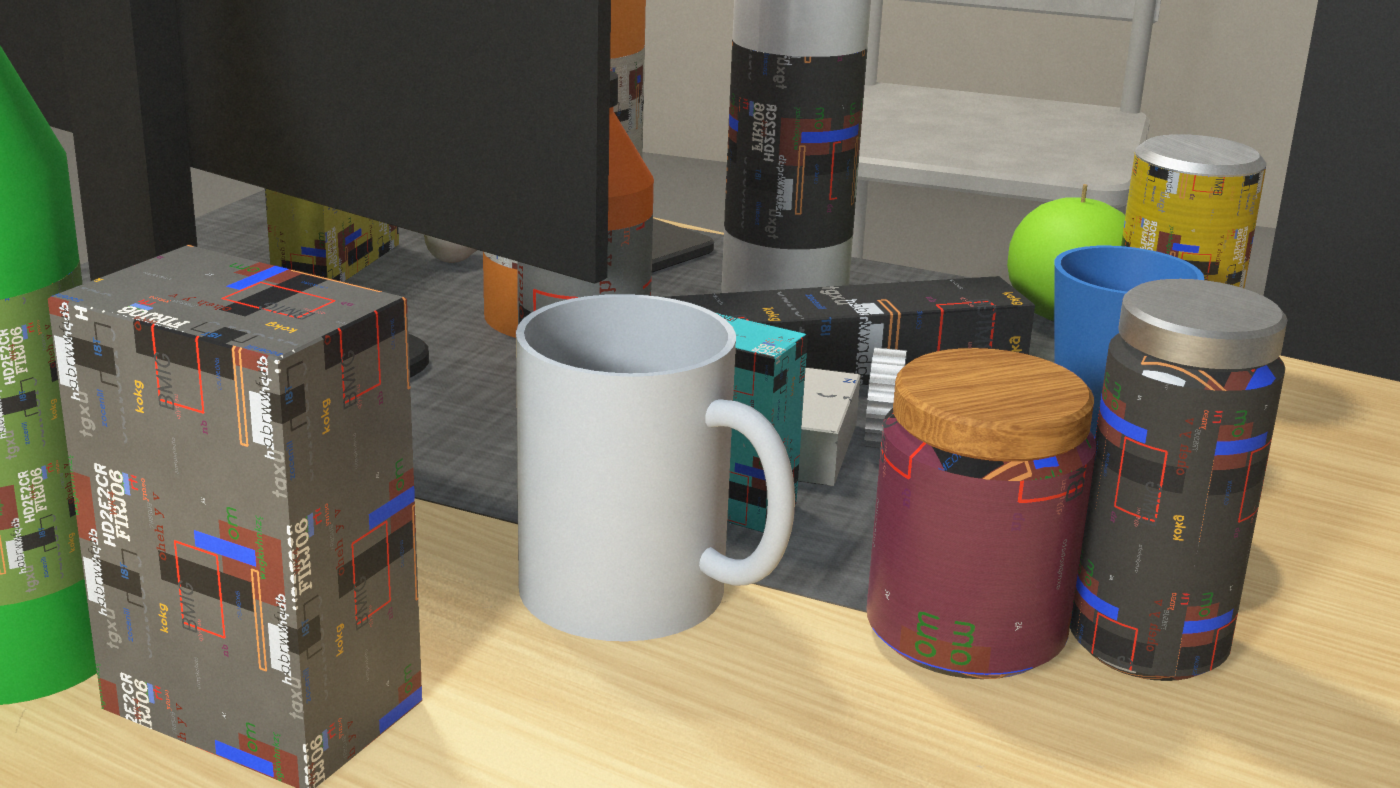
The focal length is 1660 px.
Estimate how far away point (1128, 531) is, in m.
0.60
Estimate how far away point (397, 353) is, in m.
0.54
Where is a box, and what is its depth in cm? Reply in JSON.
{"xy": [245, 505], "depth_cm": 51.1}
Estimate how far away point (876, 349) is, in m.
0.79
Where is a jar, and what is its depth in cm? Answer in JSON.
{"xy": [1177, 476], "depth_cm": 58.6}
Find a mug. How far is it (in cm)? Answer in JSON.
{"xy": [634, 467], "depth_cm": 60.6}
